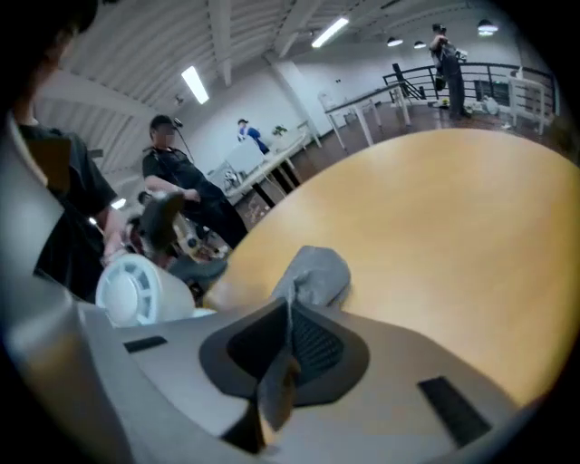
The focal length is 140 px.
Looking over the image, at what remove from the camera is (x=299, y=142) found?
93.8 centimetres

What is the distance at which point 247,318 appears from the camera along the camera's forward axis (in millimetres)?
72

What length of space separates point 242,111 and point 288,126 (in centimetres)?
132.9

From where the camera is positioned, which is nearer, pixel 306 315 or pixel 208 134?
pixel 306 315

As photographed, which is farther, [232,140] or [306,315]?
[232,140]

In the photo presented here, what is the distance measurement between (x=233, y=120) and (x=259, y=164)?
307.6 cm

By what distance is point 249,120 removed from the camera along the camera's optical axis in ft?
9.916

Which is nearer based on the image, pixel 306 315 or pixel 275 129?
pixel 306 315

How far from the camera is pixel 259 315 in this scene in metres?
0.074

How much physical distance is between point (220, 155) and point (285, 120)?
80.96 inches

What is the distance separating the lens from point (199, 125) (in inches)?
105.83

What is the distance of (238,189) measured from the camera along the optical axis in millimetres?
1024

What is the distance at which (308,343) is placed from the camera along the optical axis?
73 mm

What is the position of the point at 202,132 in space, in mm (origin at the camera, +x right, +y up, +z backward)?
(-2286, 2581, -2807)

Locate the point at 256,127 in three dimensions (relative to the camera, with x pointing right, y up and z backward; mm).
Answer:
(-871, 2797, -3156)

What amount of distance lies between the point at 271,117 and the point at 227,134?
1294 mm

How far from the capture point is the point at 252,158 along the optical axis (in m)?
1.159
